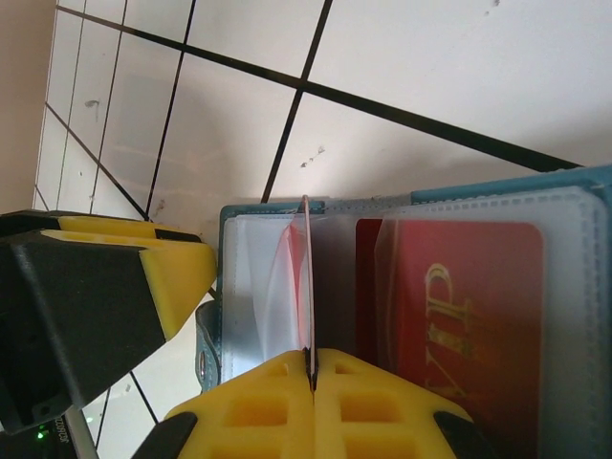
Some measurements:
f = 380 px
Which is closer to the camera if you compare the spot at pixel column 549, row 443 and the teal folding card holder at column 497, row 185?
The spot at pixel column 549, row 443.
Which is further into the scene, the spot at pixel column 231, row 410 or the spot at pixel column 27, row 240?
The spot at pixel column 27, row 240.
Which sits in front relative to the camera, the spot at pixel column 596, row 103 or the spot at pixel column 107, row 296?
The spot at pixel column 596, row 103.
What depth would a depth sensor at the camera report for the spot at pixel column 468, row 203?
About 3.1 inches.
At what distance from the camera does the spot at pixel column 486, row 117 appear?
About 3.7 inches.
How far from the spot at pixel column 107, row 296 is the teal folding card holder at column 497, row 185?
About 4.8 inches.
